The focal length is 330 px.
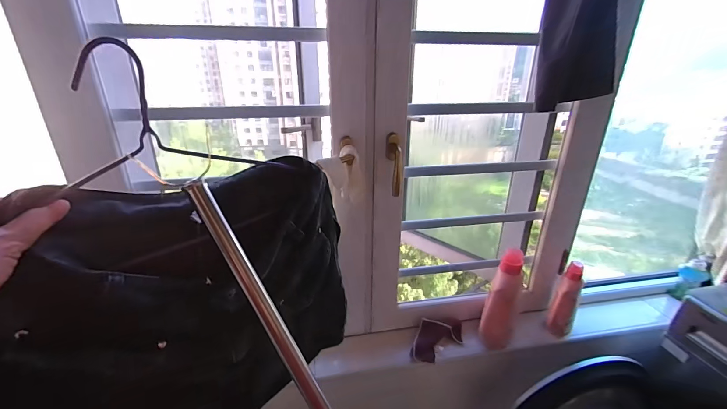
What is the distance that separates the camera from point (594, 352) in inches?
36.24

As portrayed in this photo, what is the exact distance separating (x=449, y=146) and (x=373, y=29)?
25.01 inches

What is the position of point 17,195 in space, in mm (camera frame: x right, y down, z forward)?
(-286, -8, 270)

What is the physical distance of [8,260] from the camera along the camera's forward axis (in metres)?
0.252

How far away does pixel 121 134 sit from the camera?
71.9 centimetres

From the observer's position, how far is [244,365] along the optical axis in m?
0.488

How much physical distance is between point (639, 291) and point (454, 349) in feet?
2.180

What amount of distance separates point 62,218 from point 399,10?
26.17 inches

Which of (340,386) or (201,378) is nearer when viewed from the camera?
(201,378)

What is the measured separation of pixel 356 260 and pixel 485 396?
599mm

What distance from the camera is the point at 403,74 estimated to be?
722mm

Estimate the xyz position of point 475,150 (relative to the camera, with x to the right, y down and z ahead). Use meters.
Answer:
(0.400, -0.191, 1.159)

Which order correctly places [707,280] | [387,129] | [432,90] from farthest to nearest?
[432,90]
[707,280]
[387,129]

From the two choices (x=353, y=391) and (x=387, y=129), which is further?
(x=353, y=391)

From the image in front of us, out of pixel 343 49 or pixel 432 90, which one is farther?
pixel 432 90

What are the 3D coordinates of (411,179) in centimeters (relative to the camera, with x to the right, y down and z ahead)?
(20.4, -10.8, 139.7)

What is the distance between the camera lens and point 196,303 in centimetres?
37.0

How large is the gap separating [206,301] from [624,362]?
979 mm

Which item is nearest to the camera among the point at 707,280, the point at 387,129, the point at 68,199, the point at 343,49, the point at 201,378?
the point at 68,199

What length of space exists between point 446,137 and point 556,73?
0.669 meters

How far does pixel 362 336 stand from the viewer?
1039mm

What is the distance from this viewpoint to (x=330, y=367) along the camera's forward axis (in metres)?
1.096

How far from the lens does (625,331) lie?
0.912m
